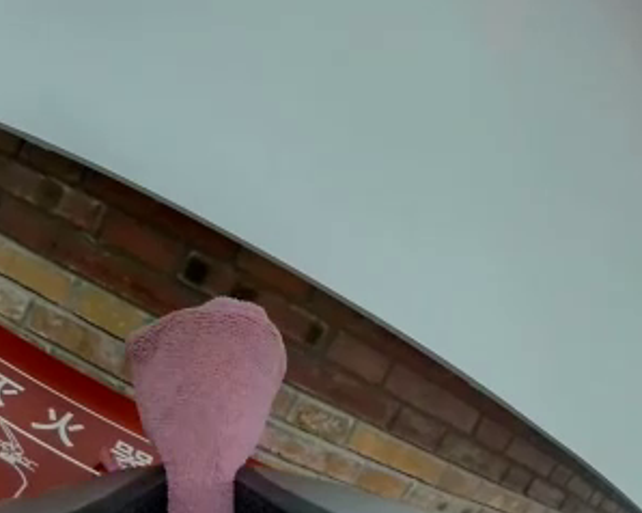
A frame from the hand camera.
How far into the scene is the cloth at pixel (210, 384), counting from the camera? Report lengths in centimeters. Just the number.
9.1

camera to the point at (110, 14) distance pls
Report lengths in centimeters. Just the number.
26.2

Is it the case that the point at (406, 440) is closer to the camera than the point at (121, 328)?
nope

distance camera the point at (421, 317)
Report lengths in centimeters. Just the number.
37.0

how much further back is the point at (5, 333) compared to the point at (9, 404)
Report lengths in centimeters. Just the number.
4.0

